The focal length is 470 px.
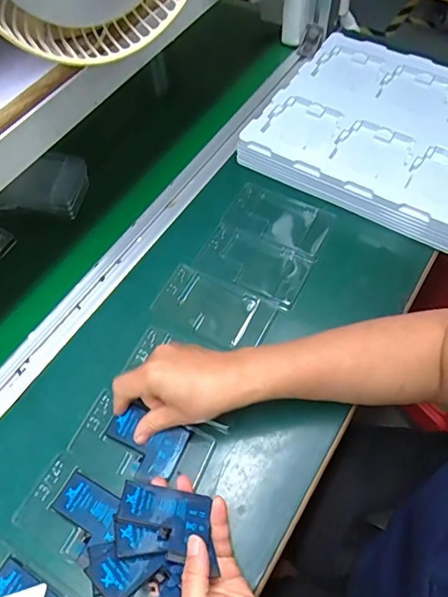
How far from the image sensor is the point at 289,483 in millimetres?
431

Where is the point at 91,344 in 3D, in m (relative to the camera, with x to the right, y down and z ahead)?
(-0.149, 0.052, 0.520)

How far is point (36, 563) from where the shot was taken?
1.299 ft

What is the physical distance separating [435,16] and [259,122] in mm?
1779

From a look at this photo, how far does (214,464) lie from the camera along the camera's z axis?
44.5cm

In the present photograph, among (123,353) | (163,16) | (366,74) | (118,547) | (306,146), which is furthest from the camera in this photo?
(366,74)

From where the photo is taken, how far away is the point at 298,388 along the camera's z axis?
0.419 m

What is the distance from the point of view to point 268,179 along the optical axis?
633mm

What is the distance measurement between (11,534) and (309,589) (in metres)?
0.382

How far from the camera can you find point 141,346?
0.498m

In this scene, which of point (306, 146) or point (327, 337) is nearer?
point (327, 337)

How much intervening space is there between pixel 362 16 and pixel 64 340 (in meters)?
2.127

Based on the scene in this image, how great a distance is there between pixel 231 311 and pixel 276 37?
0.520 metres

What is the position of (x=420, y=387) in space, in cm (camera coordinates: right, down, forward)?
(17.7, 8.0, 42.3)

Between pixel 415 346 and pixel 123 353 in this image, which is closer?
pixel 415 346

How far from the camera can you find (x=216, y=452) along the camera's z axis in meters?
0.451

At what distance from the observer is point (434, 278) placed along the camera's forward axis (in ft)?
2.526

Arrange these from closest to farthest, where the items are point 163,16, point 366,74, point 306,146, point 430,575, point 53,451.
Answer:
point 430,575
point 163,16
point 53,451
point 306,146
point 366,74

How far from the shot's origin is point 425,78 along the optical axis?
68.2 centimetres

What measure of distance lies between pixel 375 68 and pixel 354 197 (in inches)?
9.62

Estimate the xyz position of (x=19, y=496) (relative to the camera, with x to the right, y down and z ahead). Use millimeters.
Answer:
(-190, 184, 425)

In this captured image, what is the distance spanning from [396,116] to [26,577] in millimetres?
695

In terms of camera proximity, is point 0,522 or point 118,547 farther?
point 0,522
